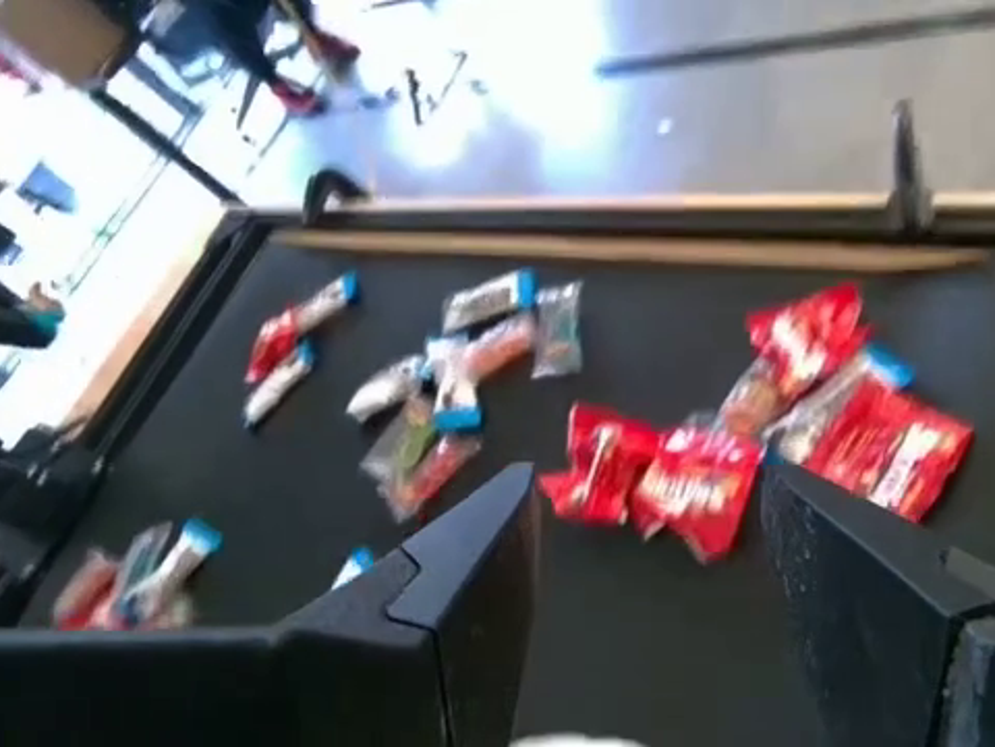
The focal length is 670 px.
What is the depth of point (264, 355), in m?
0.634
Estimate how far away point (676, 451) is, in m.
0.398
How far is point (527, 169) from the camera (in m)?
2.128
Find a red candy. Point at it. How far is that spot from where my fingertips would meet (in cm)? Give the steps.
Where the fingertips would meet: at (662, 486), depth ≈ 10.9 cm
Red candy: at (610, 443), depth ≈ 41.2 cm
Forward = object depth − fingertip depth = 41.2 − 10.9 = 30.3 cm
Right of the fingertips ≈ -0.3 cm
Down from the fingertips ≈ 2.5 cm
Total distance = √(forward² + right² + down²) = √(30.3² + (-0.3)² + 2.5²) = 30.4 cm
